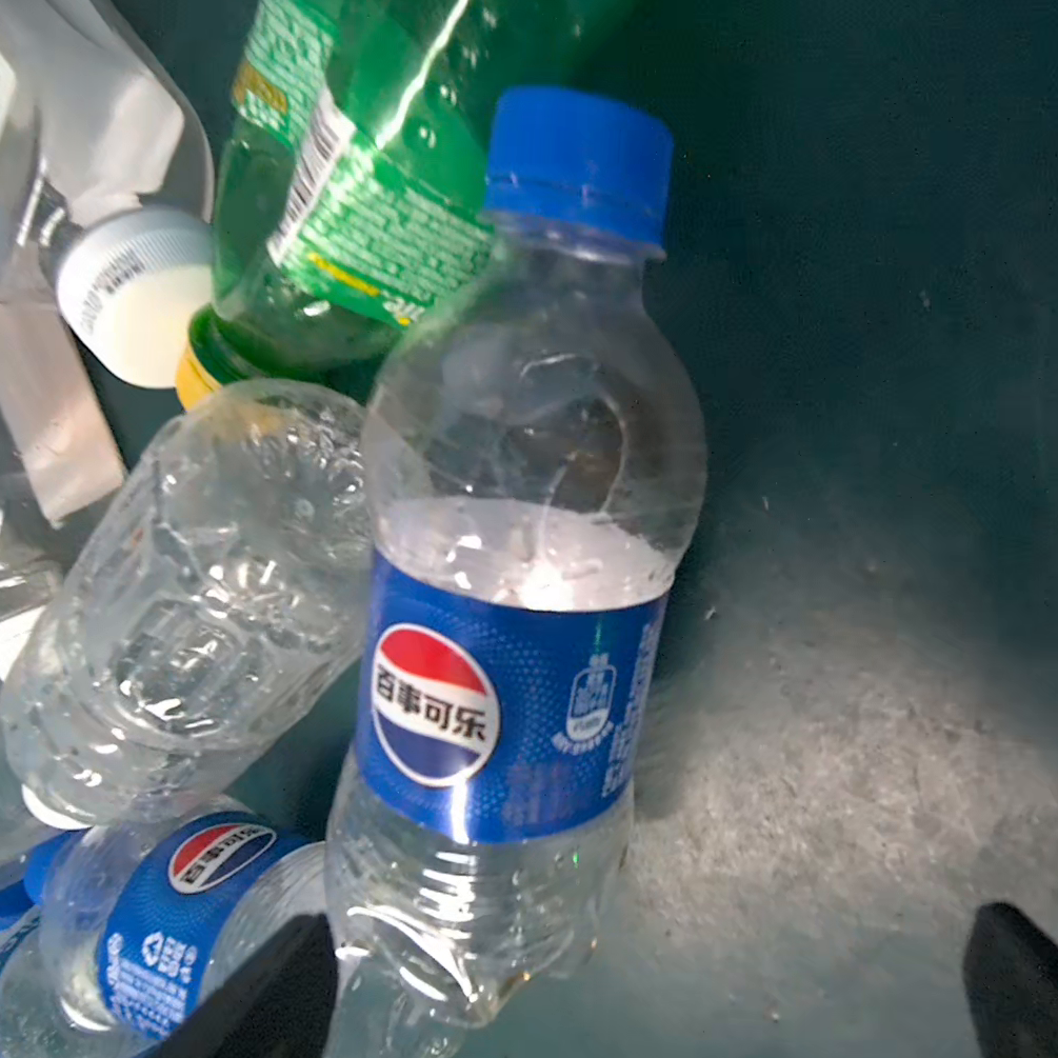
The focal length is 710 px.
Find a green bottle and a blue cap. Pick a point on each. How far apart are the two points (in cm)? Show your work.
Green bottle: pixel (385, 56), depth ≈ 11.6 cm
Blue cap: pixel (581, 153), depth ≈ 10.6 cm
Gap in the image plane ≈ 3.8 cm
Depth gap = 11.6 − 10.6 = 1.0 cm
Distance = √(gap in the image plane² + depth gap²) = √(3.8² + 1.0²) = 3.9 cm
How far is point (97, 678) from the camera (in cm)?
15.5
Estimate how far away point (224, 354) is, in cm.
16.7
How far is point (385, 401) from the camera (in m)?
0.12
